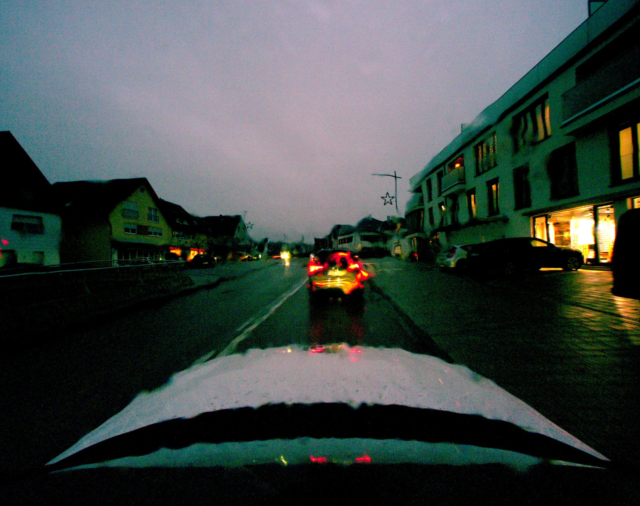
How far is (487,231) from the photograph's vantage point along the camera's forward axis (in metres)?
17.8

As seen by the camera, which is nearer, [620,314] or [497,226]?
[620,314]

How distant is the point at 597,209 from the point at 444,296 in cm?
916

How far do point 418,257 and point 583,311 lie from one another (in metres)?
27.3

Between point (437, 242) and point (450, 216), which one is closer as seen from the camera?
point (450, 216)

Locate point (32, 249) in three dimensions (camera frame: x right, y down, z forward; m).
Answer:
(-26.78, -0.33, 23.23)

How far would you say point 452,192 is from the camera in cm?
2148

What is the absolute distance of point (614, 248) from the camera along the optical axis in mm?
4815

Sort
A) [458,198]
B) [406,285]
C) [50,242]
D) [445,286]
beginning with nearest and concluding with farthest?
[445,286] → [406,285] → [458,198] → [50,242]

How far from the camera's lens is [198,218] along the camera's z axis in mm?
28514

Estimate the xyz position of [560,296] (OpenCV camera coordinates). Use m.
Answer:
(5.94, 1.06, 6.25)

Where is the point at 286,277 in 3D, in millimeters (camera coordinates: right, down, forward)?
(-2029, 1456, 15000)

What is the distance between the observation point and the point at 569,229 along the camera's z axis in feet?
40.2

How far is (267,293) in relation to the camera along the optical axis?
9.56m

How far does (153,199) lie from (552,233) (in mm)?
44913

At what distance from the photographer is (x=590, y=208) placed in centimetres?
1092

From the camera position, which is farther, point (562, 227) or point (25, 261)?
point (25, 261)

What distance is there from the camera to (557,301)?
19.4 ft

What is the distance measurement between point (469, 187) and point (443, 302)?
16.8m

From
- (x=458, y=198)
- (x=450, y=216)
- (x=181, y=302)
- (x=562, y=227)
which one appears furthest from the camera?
(x=450, y=216)

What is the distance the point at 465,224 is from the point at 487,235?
1.79 metres

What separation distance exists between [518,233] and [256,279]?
51.2 feet

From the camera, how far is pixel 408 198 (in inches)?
879
